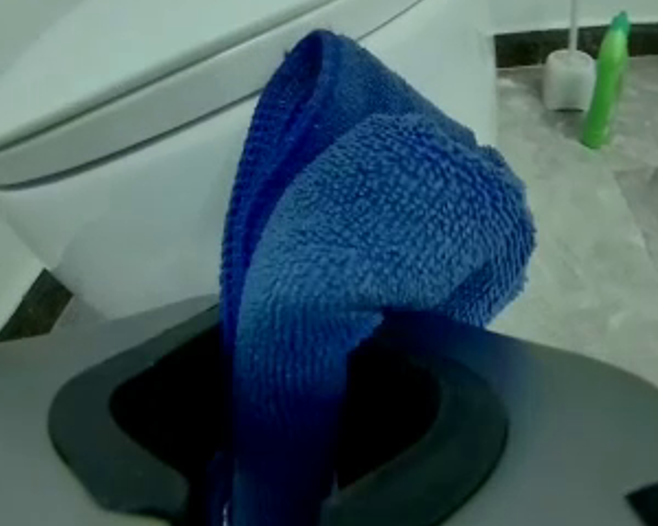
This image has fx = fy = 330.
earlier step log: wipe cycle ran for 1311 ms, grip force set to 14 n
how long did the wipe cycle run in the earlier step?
the wipe cycle ran for 1311 ms.
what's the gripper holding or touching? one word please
cloth
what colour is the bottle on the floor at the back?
bright green
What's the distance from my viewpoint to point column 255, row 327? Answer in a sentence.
Relative to the camera, point column 255, row 327 sits at a depth of 8.0 cm.
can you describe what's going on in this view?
a blue textured cloth is sticking up from the dark opening of the gripper in what looks like a bathroom. behind it is a smooth white fixture that looks like a toilet. a green bottle and a white brush holder stand on the grey tiled floor in the back.
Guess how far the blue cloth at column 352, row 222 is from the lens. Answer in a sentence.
In camera coordinates, the blue cloth at column 352, row 222 has a depth of 7.8 cm.
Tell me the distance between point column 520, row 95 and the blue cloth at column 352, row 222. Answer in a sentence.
The real-world distance between point column 520, row 95 and the blue cloth at column 352, row 222 is approximately 79.4 cm.
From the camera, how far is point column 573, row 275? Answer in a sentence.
The range from the camera to point column 573, row 275 is 45.9 cm.
